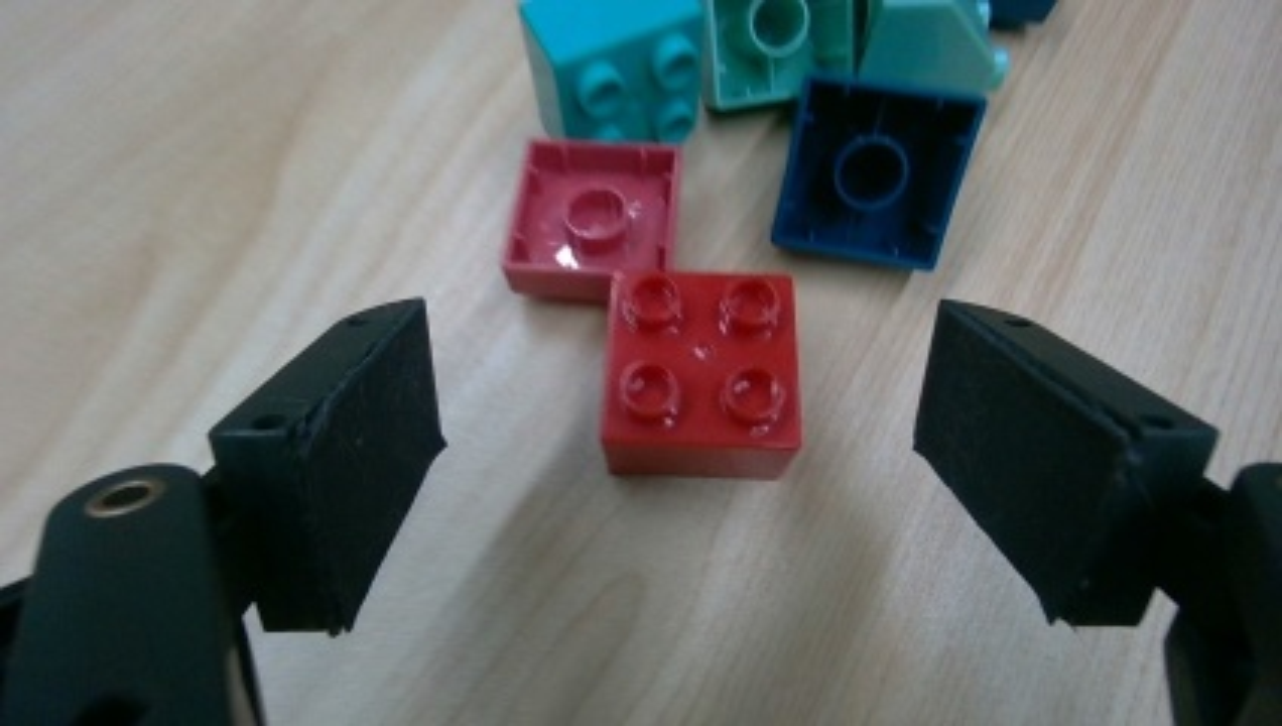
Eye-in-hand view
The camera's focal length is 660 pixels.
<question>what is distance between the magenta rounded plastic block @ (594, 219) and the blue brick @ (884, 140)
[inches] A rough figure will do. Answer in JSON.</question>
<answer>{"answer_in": 2}</answer>
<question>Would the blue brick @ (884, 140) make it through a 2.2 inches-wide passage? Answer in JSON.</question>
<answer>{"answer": true}</answer>
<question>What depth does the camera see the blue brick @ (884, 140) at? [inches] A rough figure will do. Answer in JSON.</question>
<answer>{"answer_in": 5}</answer>
